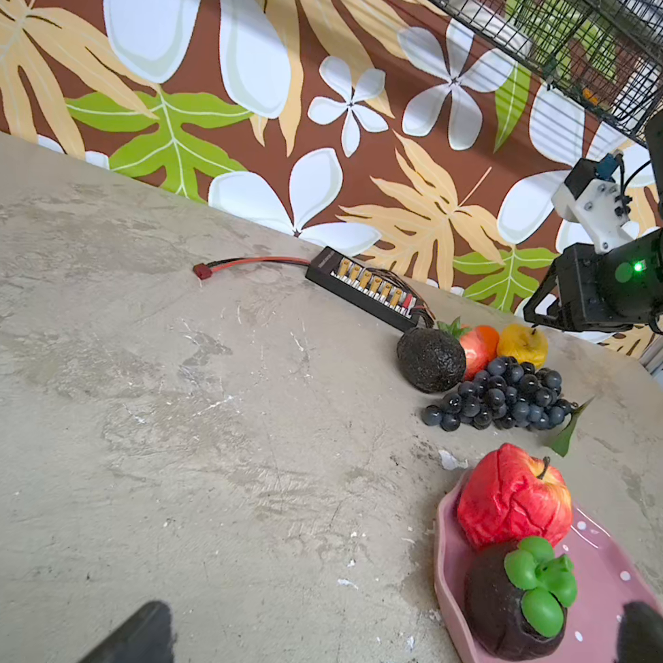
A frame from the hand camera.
Question: Counting pixel columns from the left edge, does the red apple come after the middle column?
[1] no [2] yes
Answer: [2] yes

Question: If a lamp at the camera lit two equally pale objects, which would get more light, the red apple or the dark fruit @ (431, 357)?
[1] the red apple [2] the dark fruit
Answer: [1] the red apple

Question: If the robot was trying to centre the red apple, did its aim overshoot to the right?
[1] no [2] yes
Answer: [1] no

Question: The dark fruit @ (431, 357) should sit in the middle of the final image. Trimming is not allowed, only adding canvas: which side, left or right?
[1] right [2] left
Answer: [1] right

Question: For someone behind the camera facing the same way, is the dark fruit @ (431, 357) on their left-hand side?
[1] no [2] yes
Answer: [1] no

